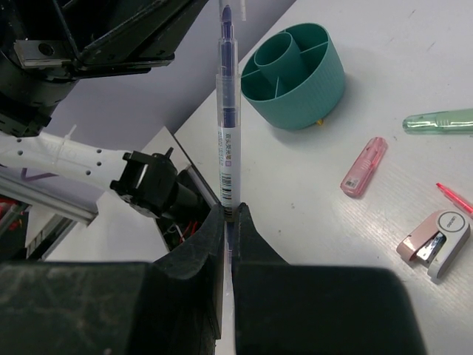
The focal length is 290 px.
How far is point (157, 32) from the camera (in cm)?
13.5
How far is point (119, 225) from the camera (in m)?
0.648
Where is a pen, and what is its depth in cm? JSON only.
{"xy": [228, 126], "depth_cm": 12.4}
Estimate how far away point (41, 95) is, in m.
0.214
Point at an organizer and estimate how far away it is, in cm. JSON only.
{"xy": [303, 92], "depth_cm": 38.7}
